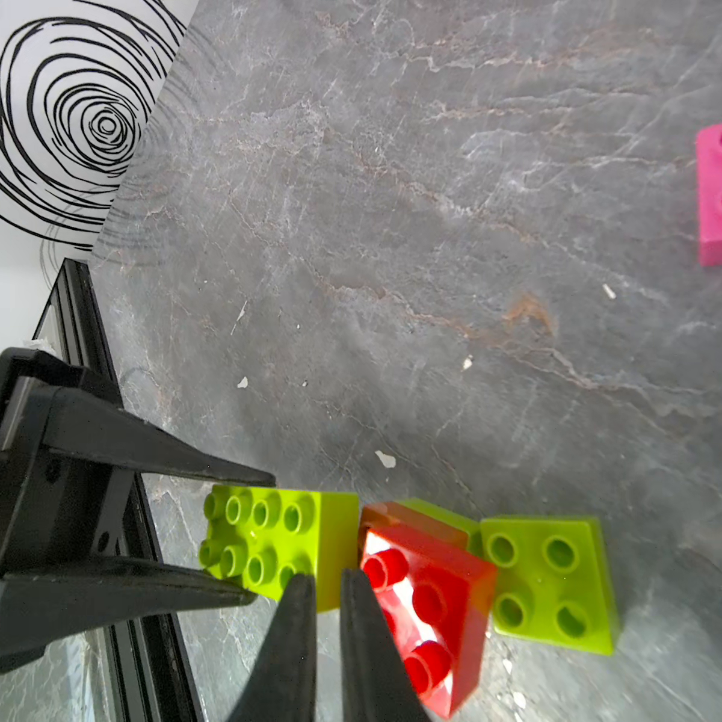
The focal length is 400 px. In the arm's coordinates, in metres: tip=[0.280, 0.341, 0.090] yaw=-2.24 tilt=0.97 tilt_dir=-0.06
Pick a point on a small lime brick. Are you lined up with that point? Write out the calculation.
Small lime brick: at (550, 580)
Where the gripper would land if it went straight down: (384, 573)
Error right in the picture ≈ 0.035 m
Error up in the picture ≈ -0.002 m
Picture right, in the arm's axes = (cos(yaw), sin(yaw)) = (cos(-2.24), sin(-2.24)) = (-0.620, -0.784)
Picture up, in the arm's axes = (-sin(yaw), cos(yaw)) = (0.784, -0.620)
Move = error right × picture right + error up × picture up = 0.035 × (-0.620, -0.784) + (-0.002) × (0.784, -0.620) = (-0.023, -0.026) m
Goal = tip + move = (0.280, 0.341) + (-0.023, -0.026) = (0.257, 0.315) m
Length of the move = √((-0.023)² + (-0.026)²) = 0.035 m
Lined up (within 0.02 m)? 0.035 ≥ 0.02, so no
